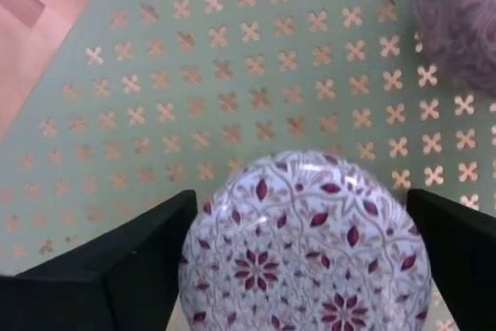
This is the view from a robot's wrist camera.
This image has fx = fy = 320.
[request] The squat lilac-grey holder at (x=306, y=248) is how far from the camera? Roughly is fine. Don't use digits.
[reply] seven centimetres
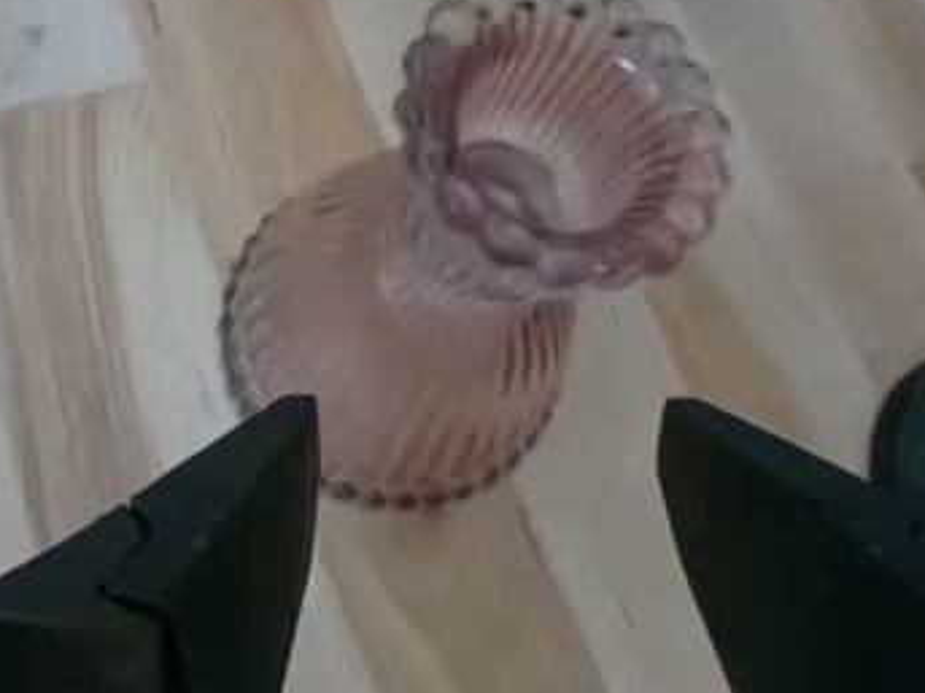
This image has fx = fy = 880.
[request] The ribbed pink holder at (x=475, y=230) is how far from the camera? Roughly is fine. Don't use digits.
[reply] ten centimetres
